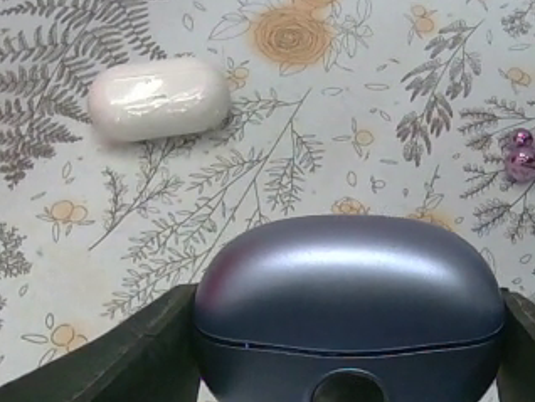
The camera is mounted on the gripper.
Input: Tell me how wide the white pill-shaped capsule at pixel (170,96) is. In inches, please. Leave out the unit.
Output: 1.5
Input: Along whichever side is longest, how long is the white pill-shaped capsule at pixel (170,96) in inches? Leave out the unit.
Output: 2.6
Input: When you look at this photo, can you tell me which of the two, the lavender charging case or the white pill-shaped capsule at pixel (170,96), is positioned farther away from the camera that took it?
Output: white pill-shaped capsule
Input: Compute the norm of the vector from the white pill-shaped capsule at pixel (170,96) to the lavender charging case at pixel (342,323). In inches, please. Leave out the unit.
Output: 8.8
